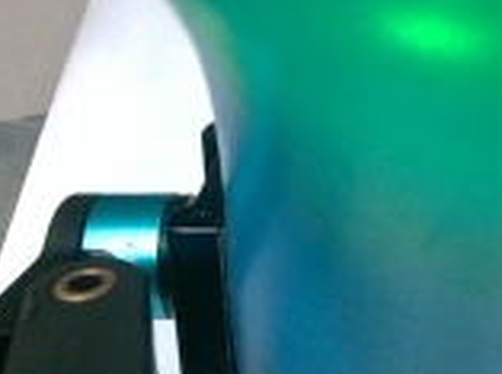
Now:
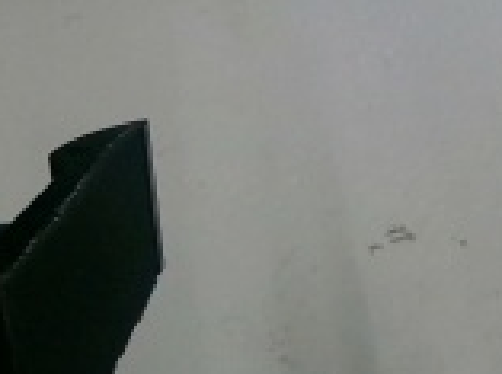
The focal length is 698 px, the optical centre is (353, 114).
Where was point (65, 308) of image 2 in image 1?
on the gripper
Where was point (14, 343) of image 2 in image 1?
on the gripper
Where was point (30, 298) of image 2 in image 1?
on the gripper
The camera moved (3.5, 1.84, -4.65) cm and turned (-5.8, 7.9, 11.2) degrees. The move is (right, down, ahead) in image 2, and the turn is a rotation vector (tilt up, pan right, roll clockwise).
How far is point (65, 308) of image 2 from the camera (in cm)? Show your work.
In image 1: it moves with the camera, so can't triangulate
Estimated depth ≈ 7.3 cm
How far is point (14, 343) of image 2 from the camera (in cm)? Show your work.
In image 1: it moves with the camera, so can't triangulate
Estimated depth ≈ 6.3 cm
